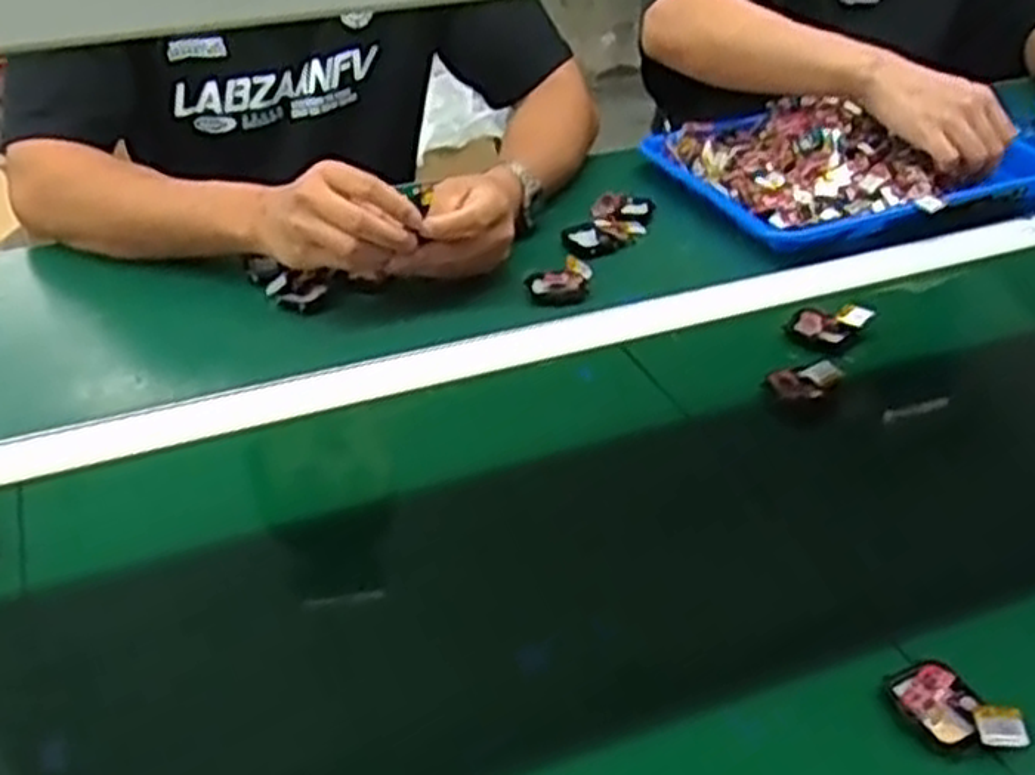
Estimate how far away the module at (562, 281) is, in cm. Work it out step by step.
Edge pixels: (524, 280), (590, 280)
Actual span ≈ 5.2 cm
Span in pixels = 590 - 524 = 66 px
Focal length ≈ 1040 px
Distance from the camera = focal length · actual span / span in pixels = 1040 · 5.2 / 66 = 81.9 cm
